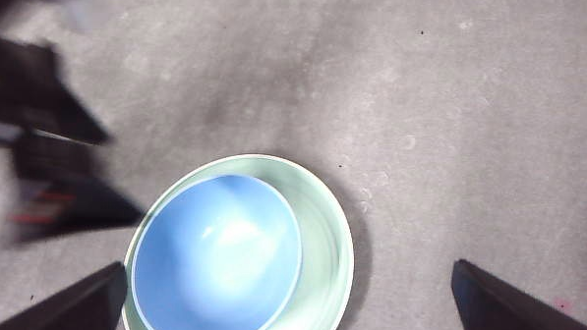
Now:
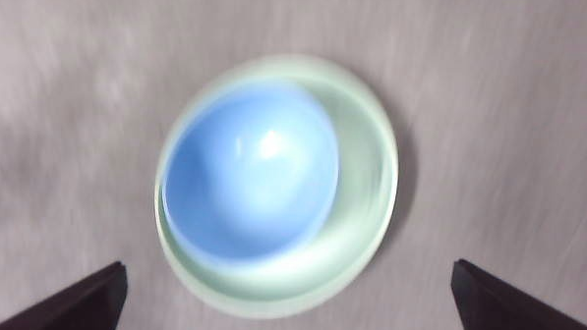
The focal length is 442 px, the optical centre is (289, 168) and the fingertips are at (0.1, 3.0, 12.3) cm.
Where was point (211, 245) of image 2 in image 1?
out of view
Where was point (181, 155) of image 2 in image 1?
[151, 241]
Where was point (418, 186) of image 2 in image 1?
[372, 271]
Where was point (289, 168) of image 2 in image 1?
[255, 252]
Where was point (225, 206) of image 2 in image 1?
[191, 293]
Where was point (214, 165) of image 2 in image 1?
[182, 251]
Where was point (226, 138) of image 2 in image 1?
[195, 225]
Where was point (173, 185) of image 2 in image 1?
[142, 269]
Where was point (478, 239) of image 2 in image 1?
[428, 324]
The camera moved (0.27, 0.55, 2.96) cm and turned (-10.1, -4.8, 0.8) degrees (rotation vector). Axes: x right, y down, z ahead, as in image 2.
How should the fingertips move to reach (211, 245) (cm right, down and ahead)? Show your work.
Match in image 1: out of view, so can't triangulate
Depth by eye: about 32.8 cm
Right of the camera = (x - centre x) * depth / focal length = (211 - 289) * 32.8 / 442 = -5.8 cm
Down from the camera = (y - centre y) * depth / focal length = (245 - 168) * 32.8 / 442 = 5.7 cm
From the fingertips = (right, down, depth) - fingertips = (-5.8, 5.7, 32.8) - (0.1, 3.0, 12.3) = (-5.9, 2.7, 20.5) cm
Between the fingers? no
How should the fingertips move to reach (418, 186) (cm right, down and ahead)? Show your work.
Match in image 1: (372, 271)
Lens distortion: small
Corrected for the turn = (372, 271) rotated by (10.1, 4.8, -0.8) degrees = (409, 191)
Disparity in x = 409 - 418 = -9 px, too small to triangulate
Depth by eye: about 32.4 cm
Right of the camera = (x - centre x) * depth / focal length = (418 - 289) * 32.4 / 442 = 9.5 cm
Down from the camera = (y - centre y) * depth / focal length = (186 - 168) * 32.4 / 442 = 1.3 cm
From the fingertips = (right, down, depth) - fingertips = (9.5, 1.3, 32.4) - (0.1, 3.0, 12.3) = (9.4, -1.7, 20.1) cm
Between the fingers? no
